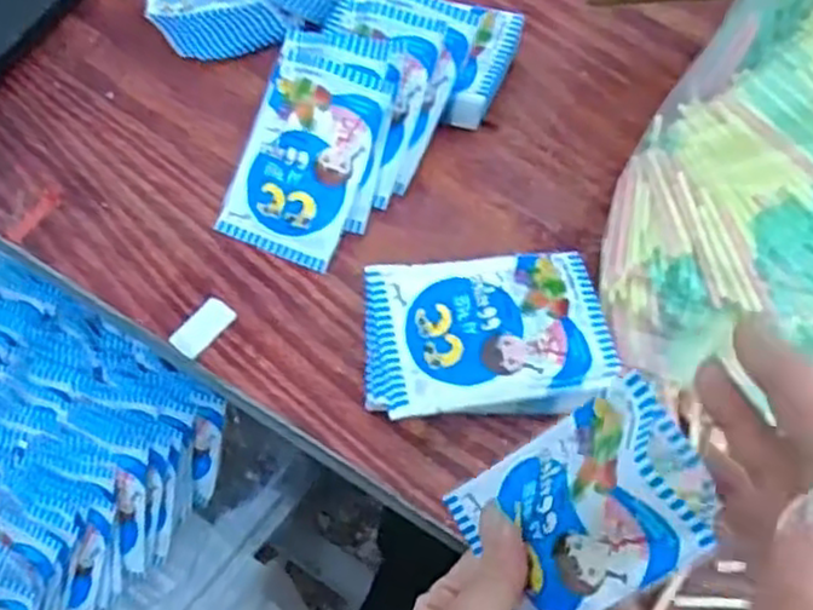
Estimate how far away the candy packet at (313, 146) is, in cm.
45.3
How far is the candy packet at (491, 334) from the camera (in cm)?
40.1
